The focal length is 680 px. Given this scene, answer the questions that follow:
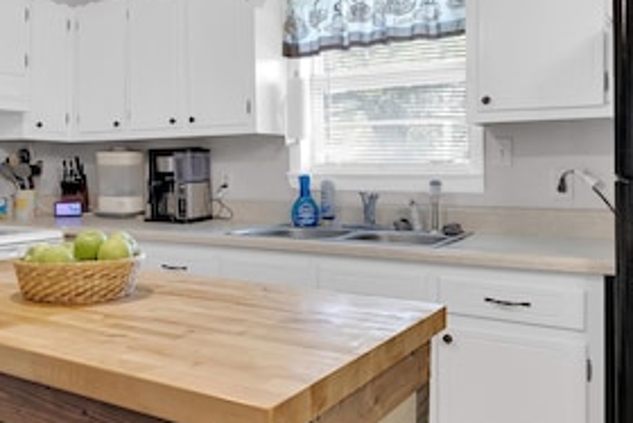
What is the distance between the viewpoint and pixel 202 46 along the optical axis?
3.32 meters

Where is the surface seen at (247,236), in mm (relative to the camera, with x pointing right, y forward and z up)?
(-304, 2889, -103)

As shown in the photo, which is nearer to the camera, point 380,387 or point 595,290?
point 380,387

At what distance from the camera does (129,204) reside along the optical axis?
12.0 ft

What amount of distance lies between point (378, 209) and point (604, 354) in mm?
1254

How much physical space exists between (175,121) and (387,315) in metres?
2.43

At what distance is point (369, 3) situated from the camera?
3067mm

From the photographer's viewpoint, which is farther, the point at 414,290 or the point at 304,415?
the point at 414,290

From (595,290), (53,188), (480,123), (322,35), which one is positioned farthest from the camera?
(53,188)

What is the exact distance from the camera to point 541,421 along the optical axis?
225cm

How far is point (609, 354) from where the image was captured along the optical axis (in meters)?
2.14

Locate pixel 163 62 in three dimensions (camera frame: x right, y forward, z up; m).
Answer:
(-0.81, 3.45, 0.79)

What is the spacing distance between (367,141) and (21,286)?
2210 millimetres

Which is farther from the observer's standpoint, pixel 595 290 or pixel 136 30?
pixel 136 30

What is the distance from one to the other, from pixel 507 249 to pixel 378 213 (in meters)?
0.86

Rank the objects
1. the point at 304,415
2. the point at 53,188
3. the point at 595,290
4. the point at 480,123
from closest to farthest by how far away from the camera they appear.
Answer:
the point at 304,415 → the point at 595,290 → the point at 480,123 → the point at 53,188

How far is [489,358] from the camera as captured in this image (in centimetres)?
232

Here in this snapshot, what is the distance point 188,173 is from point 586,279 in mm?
2001

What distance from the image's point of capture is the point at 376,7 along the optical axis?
3.05m

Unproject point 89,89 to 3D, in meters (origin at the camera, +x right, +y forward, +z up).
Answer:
(-1.30, 3.70, 0.70)

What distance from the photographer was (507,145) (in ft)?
9.48

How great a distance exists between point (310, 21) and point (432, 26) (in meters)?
0.62

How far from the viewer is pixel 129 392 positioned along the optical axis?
0.89 meters
